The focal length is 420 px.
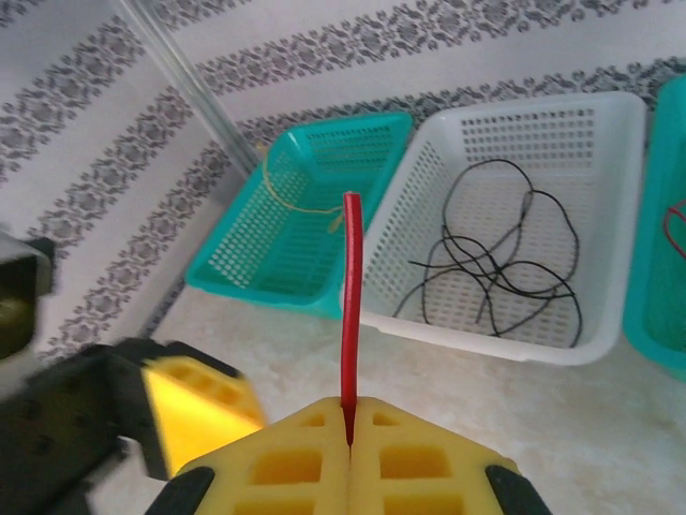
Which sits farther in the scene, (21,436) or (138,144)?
(138,144)

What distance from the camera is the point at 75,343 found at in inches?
27.75

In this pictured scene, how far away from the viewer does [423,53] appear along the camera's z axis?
0.600 metres

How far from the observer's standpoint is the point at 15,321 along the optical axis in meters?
0.138

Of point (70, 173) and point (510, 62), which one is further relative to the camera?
point (70, 173)

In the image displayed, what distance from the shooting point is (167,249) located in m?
0.832

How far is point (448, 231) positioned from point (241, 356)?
34.9cm

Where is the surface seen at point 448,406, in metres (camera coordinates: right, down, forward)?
(0.113, 0.155, 0.452)

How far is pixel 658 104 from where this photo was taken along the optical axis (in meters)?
0.445

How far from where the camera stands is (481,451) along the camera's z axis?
0.225ft

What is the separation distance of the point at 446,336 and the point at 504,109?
13.20 inches

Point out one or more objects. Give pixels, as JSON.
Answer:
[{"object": "red cable", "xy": [349, 300]}]

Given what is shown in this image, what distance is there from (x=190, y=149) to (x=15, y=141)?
0.299 m

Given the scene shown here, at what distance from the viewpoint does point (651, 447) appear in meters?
0.358

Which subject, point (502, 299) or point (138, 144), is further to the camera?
point (138, 144)

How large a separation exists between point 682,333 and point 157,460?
0.460m

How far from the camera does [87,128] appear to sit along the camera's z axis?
688 mm

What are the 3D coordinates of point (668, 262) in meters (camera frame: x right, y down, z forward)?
(0.318, 0.000, 0.408)
